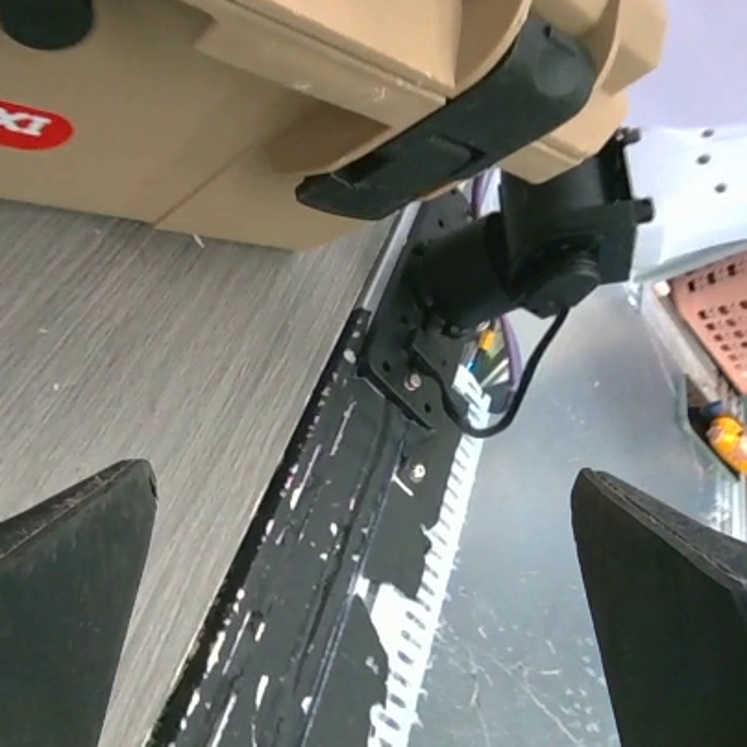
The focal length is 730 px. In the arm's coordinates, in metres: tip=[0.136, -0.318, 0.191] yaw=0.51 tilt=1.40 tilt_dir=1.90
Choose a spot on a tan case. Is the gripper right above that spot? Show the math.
Tan case: pixel (304, 32)
Where the gripper would land: (25, 588)
Offset right in the image ≈ -0.024 m (measured in the arm's xy plane; from this camera angle, the point appears right of the landing spot)
Offset up in the image ≈ 0.110 m
Image right, in the arm's axes = (cos(yaw), sin(yaw)) = (cos(0.51), sin(0.51)) = (0.873, 0.488)
Image up, in the arm's axes = (-sin(yaw), cos(yaw)) = (-0.488, 0.873)
Move = offset right × image right + offset up × image up = -0.024 × (0.873, 0.488) + 0.110 × (-0.488, 0.873) = (-0.075, 0.084) m
Goal = tip + move = (0.136, -0.318) + (-0.075, 0.084) = (0.061, -0.234) m
Length of the move = √((-0.075)² + 0.084²) = 0.113 m
Lined up (within 0.02 m)? 0.113 ≥ 0.02, so no
